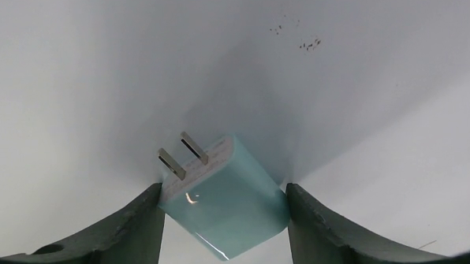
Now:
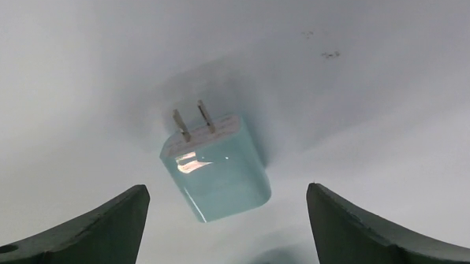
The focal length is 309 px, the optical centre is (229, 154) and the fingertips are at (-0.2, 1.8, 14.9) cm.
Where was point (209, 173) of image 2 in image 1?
[212, 208]
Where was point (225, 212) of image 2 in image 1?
[244, 245]
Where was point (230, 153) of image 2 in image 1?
[229, 182]
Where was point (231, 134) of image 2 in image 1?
[224, 161]
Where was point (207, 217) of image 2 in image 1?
[227, 255]
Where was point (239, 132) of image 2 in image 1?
[232, 158]
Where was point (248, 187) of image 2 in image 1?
[260, 214]
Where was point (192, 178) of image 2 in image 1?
[196, 217]
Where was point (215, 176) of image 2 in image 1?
[220, 211]
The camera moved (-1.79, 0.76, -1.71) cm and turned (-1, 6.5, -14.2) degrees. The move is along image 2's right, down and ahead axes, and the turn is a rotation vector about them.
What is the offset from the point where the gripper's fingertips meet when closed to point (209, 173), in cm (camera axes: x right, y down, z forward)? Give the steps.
Same point in image 1: (212, 208)
Lens distortion: small
Without the rotation = (212, 208) rotated by (1, -6.5, 14.2) degrees = (165, 193)
Shift in x = 165 − 209 = -44 px
Pixels from centre = 165 − 229 = -64 px
Depth = (focal length × move right − pixels from centre × move ahead) ÷ shift = (309 × (-1.79) − (-64) × (-1.71)) ÷ (-44) = (-553.11 − 109.44) ÷ (-44) = -662.55 ÷ (-44) = 15.1 cm
Right of the camera = (x − centre x) × depth ÷ focal length = (209 − 229) × 15.1 ÷ 309 = -1.0 cm
Down from the camera = (y − centre y) × depth ÷ focal length = (173 − 154) × 15.1 ÷ 309 = 0.9 cm
Offset = (right, down, depth) − fingertips = (-1.0, 0.9, 15.1) − (-0.2, 1.8, 14.9) = (-0.8, -0.9, 0.2) cm
Between the fingers? maybe
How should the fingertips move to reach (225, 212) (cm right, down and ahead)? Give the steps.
Same point in image 1: (244, 245)
Lens distortion: small
Without the rotation = (244, 245) rotated by (1, -6.5, 14.2) degrees = (187, 236)
Shift in x = 187 − 225 = -38 px
Pixels from centre = 187 − 229 = -42 px
Depth = (focal length × move right − pixels from centre × move ahead) ÷ shift = (309 × (-1.79) − (-42) × (-1.71)) ÷ (-38) = (-553.11 − 71.82) ÷ (-38) = -624.93 ÷ (-38) = 16.4 cm
Right of the camera = (x − centre x) × depth ÷ focal length = (225 − 229) × 16.4 ÷ 309 = -0.2 cm
Down from the camera = (y − centre y) × depth ÷ focal length = (212 − 154) × 16.4 ÷ 309 = 3.1 cm
Offset = (right, down, depth) − fingertips = (-0.2, 3.1, 16.4) − (-0.2, 1.8, 14.9) = (0.0, 1.3, 1.5) cm
Between the fingers? no
